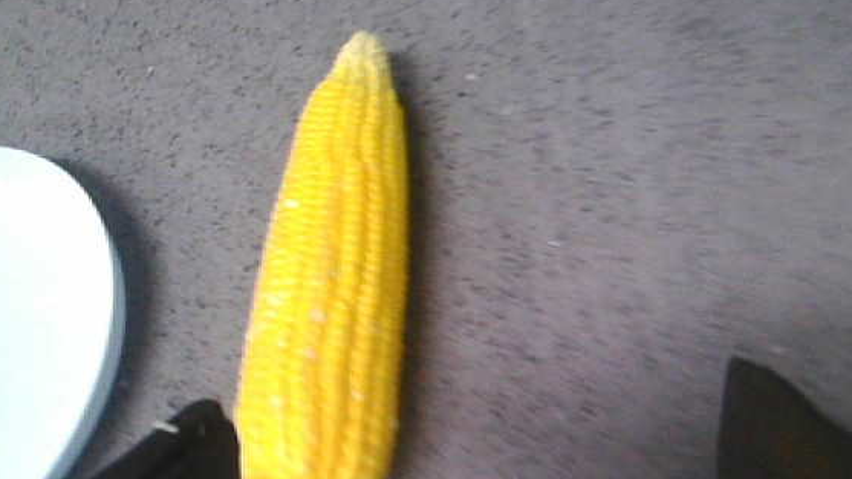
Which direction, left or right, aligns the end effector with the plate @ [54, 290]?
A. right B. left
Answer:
B
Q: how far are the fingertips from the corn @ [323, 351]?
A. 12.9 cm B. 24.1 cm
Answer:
A
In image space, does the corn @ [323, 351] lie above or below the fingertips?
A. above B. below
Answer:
A
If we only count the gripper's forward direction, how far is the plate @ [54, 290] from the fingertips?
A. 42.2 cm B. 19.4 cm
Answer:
B
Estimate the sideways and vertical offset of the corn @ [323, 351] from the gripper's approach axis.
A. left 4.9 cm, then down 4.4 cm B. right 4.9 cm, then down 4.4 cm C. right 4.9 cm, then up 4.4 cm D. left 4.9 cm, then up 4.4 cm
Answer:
A
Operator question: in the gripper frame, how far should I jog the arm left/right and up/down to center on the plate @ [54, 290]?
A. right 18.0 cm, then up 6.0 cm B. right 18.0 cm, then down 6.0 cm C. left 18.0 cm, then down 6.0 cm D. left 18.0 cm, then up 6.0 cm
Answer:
C
